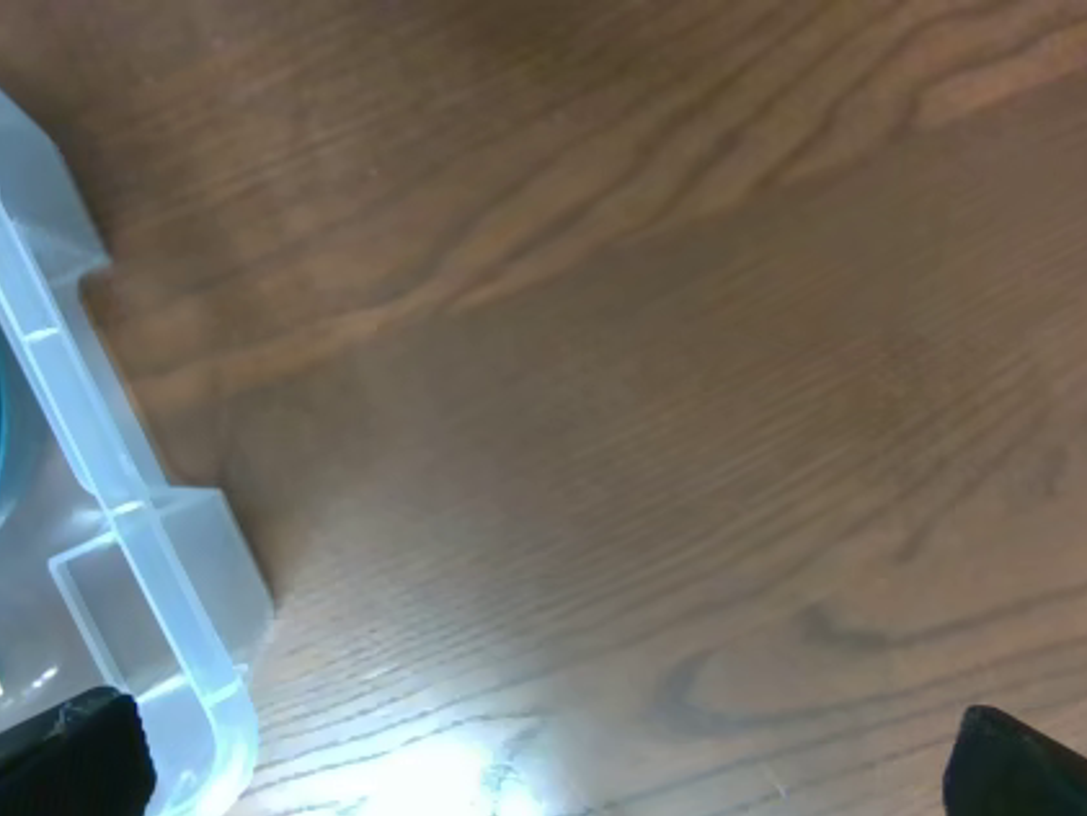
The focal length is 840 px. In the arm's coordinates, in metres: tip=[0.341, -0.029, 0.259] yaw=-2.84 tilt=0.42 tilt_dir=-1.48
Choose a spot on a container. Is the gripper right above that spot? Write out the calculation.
Container: pixel (109, 592)
Spot straight below the gripper: (480, 534)
Gap right in the picture ≈ -0.152 m
Gap up in the picture ≈ -0.024 m
Picture right, in the arm's axes = (cos(yaw), sin(yaw)) = (cos(-2.84), sin(-2.84)) = (-0.955, -0.297)
Picture up, in the arm's axes = (-sin(yaw), cos(yaw)) = (0.297, -0.955)
Move = gap right × picture right + gap up × picture up = -0.152 × (-0.955, -0.297) + (-0.024) × (0.297, -0.955) = (0.138, 0.068) m
Target = tip + move = (0.341, -0.029) + (0.138, 0.068) = (0.479, 0.039) m
Length of the move = √(0.138² + 0.068²) = 0.154 m
Lined up (within 0.02 m)? 0.154 ≥ 0.02, so no
